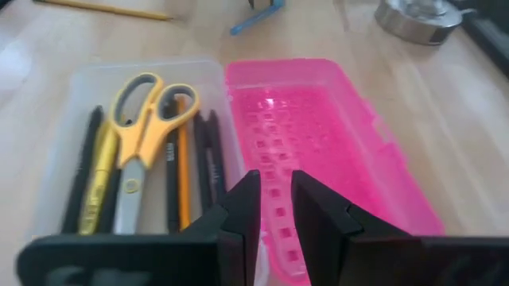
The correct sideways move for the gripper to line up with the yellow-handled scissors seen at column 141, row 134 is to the left.
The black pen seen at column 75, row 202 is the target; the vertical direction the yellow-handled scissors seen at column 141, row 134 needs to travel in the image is down.
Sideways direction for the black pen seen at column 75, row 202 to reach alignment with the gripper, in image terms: right.
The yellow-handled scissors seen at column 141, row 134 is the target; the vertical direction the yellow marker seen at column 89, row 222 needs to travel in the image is up.
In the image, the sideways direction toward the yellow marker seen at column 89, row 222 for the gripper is left.
